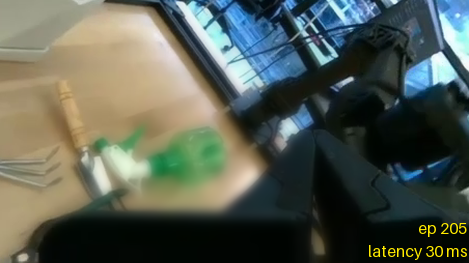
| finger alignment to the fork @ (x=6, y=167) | 28.8 cm left, 13.8 cm down |
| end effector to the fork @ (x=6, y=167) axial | 19.2 cm |
